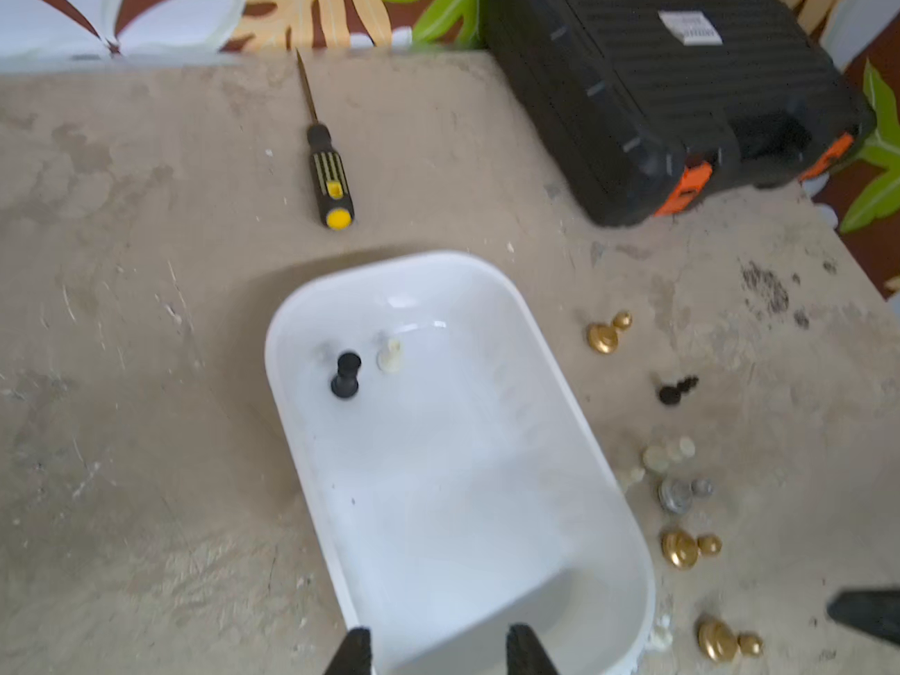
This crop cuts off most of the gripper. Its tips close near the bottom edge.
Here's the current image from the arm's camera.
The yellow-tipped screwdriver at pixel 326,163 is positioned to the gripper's left.
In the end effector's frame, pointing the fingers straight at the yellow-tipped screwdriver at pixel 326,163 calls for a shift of 89 millimeters to the left and 71 millimeters up.
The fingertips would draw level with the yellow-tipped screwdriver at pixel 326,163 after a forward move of 328 millimeters.
